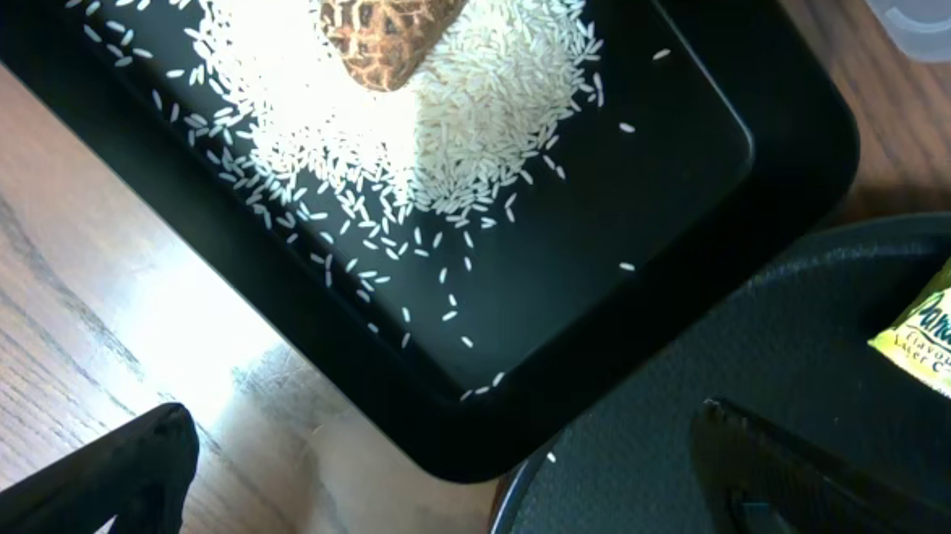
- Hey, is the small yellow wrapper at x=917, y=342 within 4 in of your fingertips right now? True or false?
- false
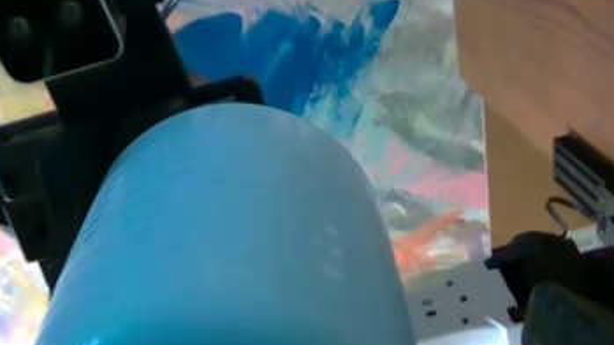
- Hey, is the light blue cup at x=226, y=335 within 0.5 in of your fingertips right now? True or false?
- false
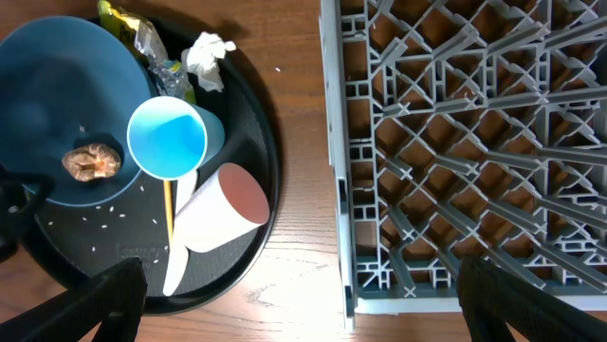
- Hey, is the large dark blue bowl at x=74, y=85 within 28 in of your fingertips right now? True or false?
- true
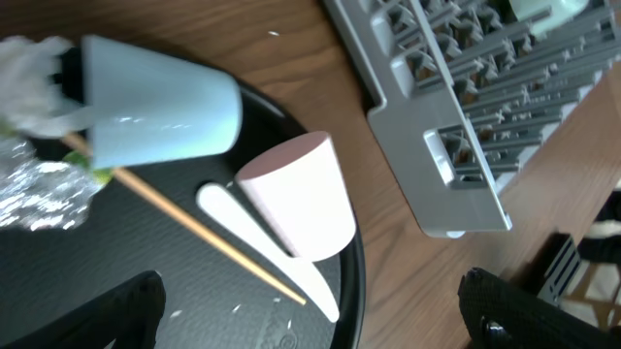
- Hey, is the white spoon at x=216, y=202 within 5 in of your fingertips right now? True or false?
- false
